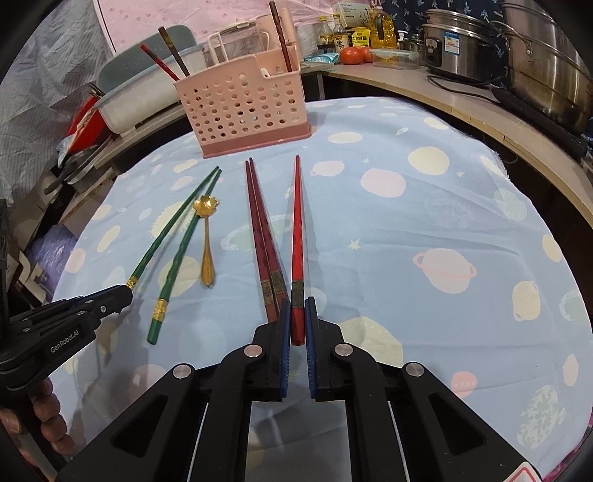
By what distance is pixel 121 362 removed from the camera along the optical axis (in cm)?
13.8

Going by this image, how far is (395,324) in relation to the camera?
130 mm

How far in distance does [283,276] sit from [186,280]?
8.8cm

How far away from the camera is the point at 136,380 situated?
12.8cm

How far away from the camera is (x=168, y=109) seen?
1.852ft

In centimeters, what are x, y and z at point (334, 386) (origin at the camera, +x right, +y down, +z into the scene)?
(1.1, 4.3, 6.3)

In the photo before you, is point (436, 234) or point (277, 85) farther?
point (277, 85)

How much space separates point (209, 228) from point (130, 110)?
663 millimetres

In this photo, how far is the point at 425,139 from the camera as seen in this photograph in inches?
9.66

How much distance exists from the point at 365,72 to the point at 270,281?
2.209 feet

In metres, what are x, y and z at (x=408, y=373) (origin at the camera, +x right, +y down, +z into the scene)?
(0.036, 0.041, 0.062)

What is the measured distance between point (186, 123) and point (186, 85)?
1.259ft

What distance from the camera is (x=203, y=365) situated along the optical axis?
13.3 centimetres

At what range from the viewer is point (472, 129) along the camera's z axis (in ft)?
0.920

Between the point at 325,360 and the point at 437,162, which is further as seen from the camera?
the point at 437,162

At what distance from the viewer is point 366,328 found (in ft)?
0.433

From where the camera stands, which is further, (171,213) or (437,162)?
(171,213)
